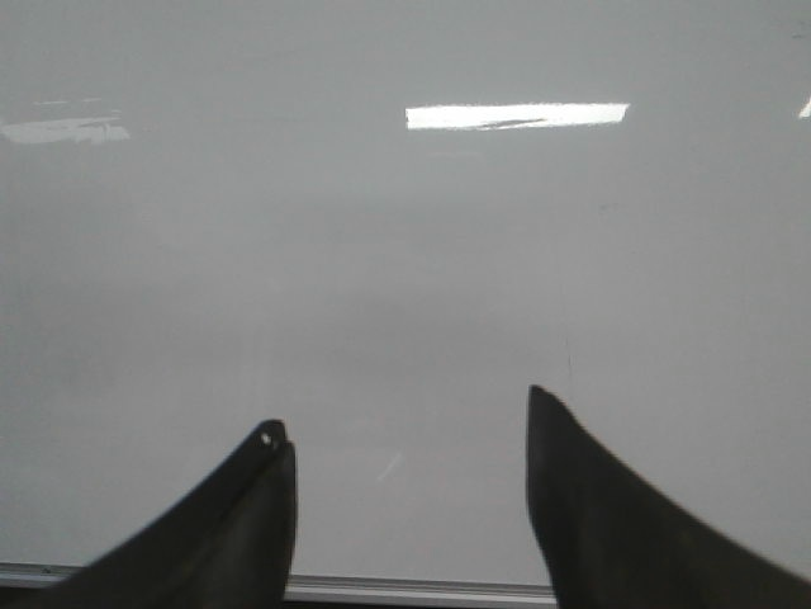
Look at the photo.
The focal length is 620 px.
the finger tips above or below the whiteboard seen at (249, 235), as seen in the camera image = below
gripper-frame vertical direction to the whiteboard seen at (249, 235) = down
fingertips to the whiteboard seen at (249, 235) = 29 centimeters
